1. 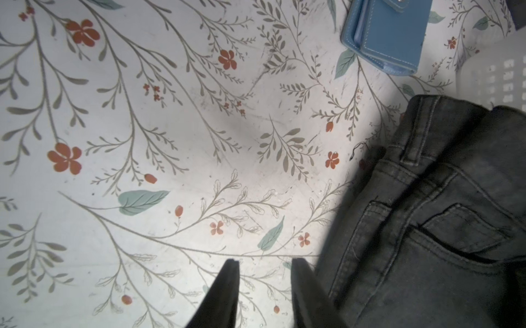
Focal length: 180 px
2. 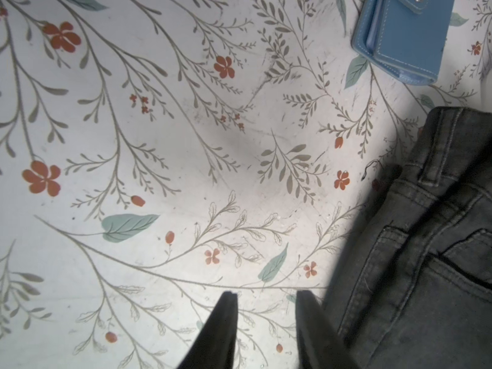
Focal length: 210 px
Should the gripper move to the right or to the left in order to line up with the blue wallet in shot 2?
Right.

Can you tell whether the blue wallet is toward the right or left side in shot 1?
Right.

